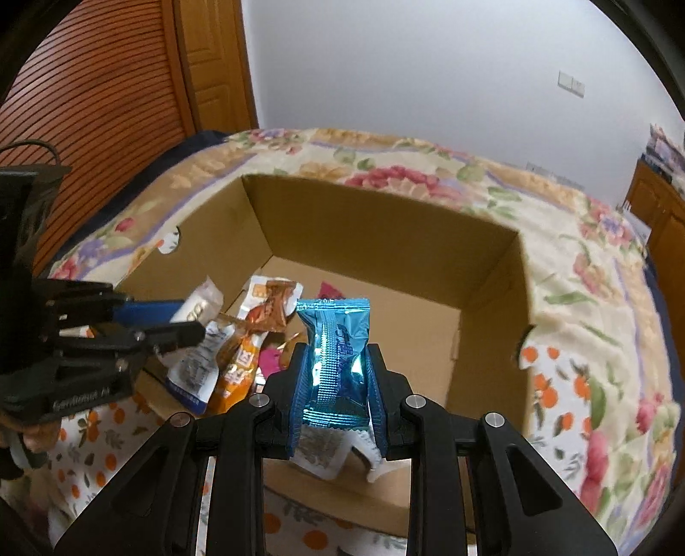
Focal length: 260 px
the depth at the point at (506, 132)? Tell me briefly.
It's 41.0 inches away.
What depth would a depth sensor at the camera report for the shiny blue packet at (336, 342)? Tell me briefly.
Depth: 4.7 inches.
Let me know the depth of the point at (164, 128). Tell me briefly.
Approximately 23.1 inches.
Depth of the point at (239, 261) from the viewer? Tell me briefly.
Maybe 12.0 inches.
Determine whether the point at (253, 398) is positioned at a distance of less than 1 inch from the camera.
No.
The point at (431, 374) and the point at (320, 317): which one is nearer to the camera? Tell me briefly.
It's the point at (320, 317).
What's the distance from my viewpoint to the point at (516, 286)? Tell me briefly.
It's about 6.5 inches away.
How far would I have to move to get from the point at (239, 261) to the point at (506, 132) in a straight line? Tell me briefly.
Approximately 59.8 inches.
